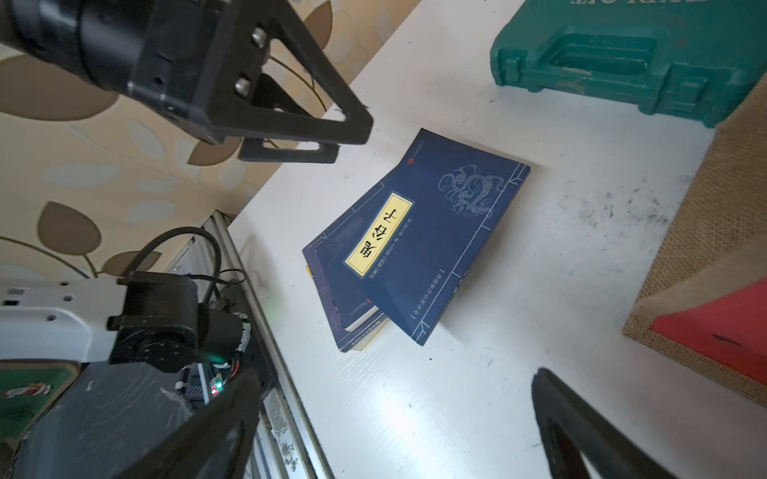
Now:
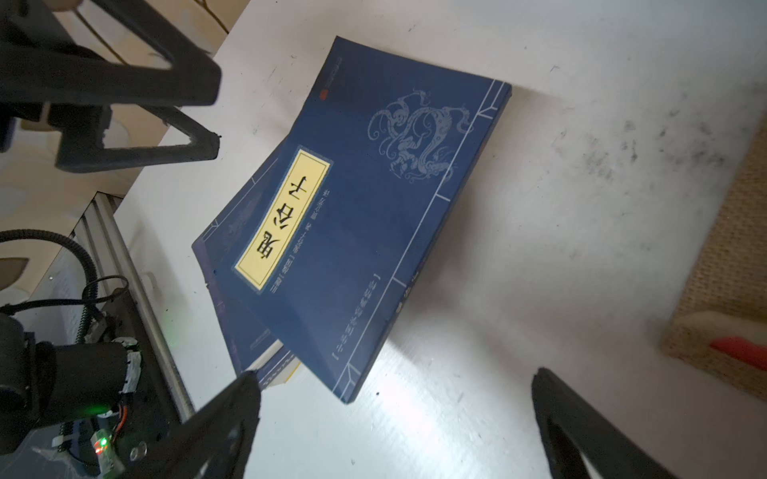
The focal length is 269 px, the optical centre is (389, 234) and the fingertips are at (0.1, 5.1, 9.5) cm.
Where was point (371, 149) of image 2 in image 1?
[440, 196]
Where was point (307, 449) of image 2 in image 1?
[376, 396]
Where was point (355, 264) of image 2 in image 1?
[427, 263]
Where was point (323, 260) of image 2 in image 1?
[406, 260]
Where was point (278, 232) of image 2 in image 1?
[375, 242]
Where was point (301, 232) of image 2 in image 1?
[391, 243]
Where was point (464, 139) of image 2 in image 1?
[500, 195]
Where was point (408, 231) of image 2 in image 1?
[463, 245]
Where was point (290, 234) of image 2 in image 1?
[383, 243]
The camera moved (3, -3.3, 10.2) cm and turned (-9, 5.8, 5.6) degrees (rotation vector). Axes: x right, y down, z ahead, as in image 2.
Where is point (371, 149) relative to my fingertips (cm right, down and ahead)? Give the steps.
Same point in image 1: (440, 196)
Lens distortion: small
With the camera's turn undone = (440, 196) rotated by (9, -5.8, -5.6) degrees = (407, 149)
Parallax in x = 407 - 371 = 36 px
Pixels from centre = 407 - 389 = 18 px
Depth = (focal length × move right - pixels from centre × move ahead) / parallax = (269 × 3 - 18 × 10.2) / 36 = (807 - 183.6) / 36 = 623.4 / 36 = 17.3 cm
Right of the camera ≈ -1.2 cm
Down from the camera ≈ -5.1 cm
From the fingertips = (right, down, depth) - fingertips = (-1.2, -5.1, 17.3) - (0.1, 5.1, 9.5) = (-1.3, -10.2, 7.8) cm
Would the fingertips close on that exact spot? no
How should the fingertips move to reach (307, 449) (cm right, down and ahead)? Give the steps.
Same point in image 1: (376, 396)
Lens distortion: small
With the camera's turn undone = (376, 396) rotated by (9, -5.8, -5.6) degrees = (363, 346)
Parallax in y = 346 - 449 = -103 px
Pixels from centre = 346 - 234 = 112 px
Depth = (focal length × move down - pixels from centre × move ahead) / parallax = (269 × (-3.3) - 112 × 10.2) / (-103) = (-887.7 - 1142.4) / (-103) = -2030.1 / (-103) = 19.7 cm
Right of the camera ≈ -6.1 cm
Down from the camera ≈ 14.7 cm
From the fingertips = (right, down, depth) - fingertips = (-6.1, 14.7, 19.7) - (0.1, 5.1, 9.5) = (-6.2, 9.6, 10.2) cm
Would the fingertips close on that exact spot? no
